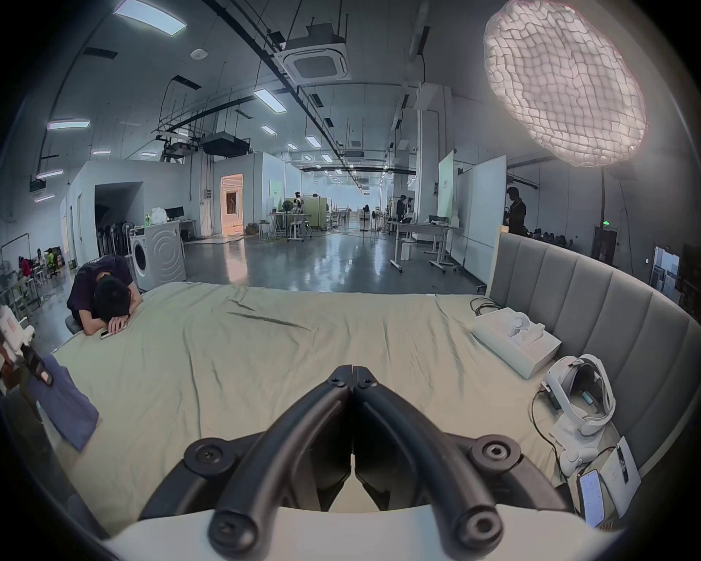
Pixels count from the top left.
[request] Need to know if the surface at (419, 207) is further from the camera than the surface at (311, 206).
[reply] Nope.
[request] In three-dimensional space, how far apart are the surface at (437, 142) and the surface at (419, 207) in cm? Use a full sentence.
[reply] From the surface at (437, 142) to the surface at (419, 207) it is 208 centimetres.
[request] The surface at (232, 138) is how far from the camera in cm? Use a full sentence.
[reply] Relative to the camera, the surface at (232, 138) sits at a depth of 499 centimetres.
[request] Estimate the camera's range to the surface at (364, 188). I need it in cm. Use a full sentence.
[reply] The camera is separated from the surface at (364, 188) by 677 centimetres.
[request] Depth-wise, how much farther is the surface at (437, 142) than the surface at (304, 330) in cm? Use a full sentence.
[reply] The depth of the surface at (437, 142) minus the depth of the surface at (304, 330) comes out to 413 centimetres.
